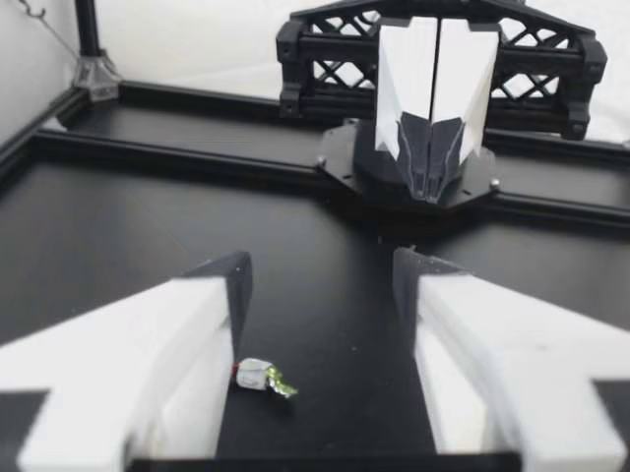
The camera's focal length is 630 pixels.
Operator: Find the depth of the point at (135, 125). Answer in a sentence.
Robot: I'd estimate 763 mm.
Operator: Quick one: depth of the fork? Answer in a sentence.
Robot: I don't see any fork in this image.
